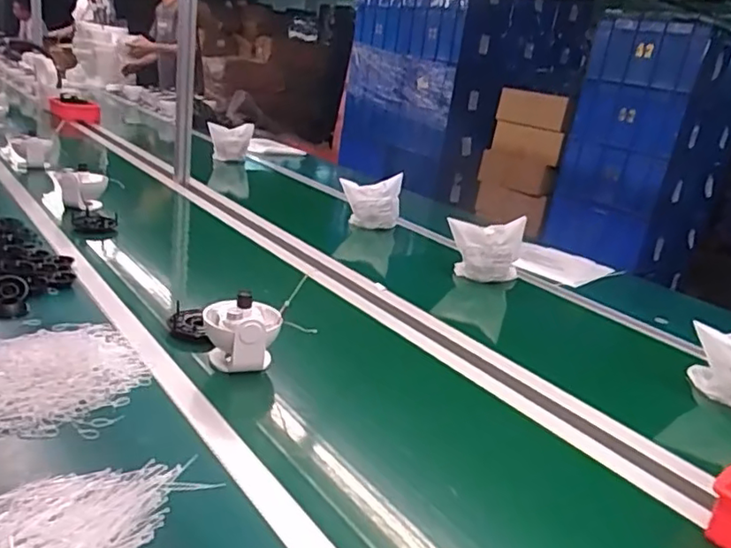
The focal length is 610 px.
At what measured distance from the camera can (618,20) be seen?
2.501m

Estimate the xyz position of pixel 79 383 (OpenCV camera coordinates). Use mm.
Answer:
(-376, 144, 804)

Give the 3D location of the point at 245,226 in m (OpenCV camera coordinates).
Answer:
(-0.320, -0.126, 1.622)

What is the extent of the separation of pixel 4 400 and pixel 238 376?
30.1 cm

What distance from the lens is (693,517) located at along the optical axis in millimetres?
738

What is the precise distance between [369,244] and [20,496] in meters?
1.228

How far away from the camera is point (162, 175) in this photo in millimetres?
1905

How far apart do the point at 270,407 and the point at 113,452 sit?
249mm

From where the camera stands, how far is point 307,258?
146.8cm

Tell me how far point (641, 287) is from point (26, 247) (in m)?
1.390

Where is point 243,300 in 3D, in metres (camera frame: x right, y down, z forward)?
(-0.182, 0.040, 0.909)

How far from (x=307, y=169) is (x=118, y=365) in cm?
213.2

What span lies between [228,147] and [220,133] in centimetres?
7.1

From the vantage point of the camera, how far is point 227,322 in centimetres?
87.2

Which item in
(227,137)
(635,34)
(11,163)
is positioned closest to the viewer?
(11,163)

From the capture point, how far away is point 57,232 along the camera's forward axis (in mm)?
1413

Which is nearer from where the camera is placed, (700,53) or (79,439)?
(79,439)

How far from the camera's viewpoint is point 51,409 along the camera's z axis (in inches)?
29.64

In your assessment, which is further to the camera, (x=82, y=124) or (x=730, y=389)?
(x=82, y=124)

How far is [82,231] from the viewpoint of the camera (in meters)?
1.391

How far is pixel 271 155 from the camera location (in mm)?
2691

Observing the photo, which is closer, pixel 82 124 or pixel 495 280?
pixel 495 280

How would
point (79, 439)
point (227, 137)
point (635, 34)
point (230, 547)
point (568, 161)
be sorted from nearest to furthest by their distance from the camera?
point (230, 547) < point (79, 439) < point (227, 137) < point (635, 34) < point (568, 161)
